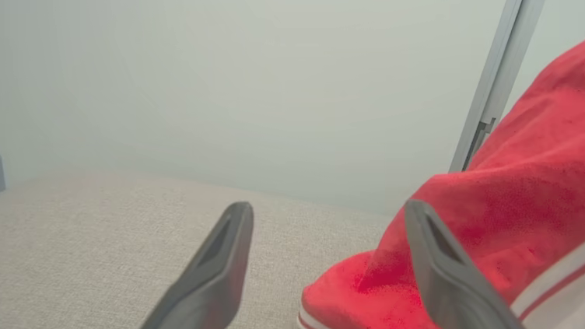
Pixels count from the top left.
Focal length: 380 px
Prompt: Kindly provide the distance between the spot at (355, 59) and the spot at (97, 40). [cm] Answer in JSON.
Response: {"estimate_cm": 47}

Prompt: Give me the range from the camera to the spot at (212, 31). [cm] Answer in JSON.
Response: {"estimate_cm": 72}

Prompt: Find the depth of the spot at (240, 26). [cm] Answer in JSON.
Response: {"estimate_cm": 71}

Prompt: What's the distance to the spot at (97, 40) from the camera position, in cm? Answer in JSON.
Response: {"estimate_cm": 73}

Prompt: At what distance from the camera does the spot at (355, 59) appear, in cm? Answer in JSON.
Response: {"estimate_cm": 72}

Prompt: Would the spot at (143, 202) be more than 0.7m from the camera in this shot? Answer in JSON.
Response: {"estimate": false}

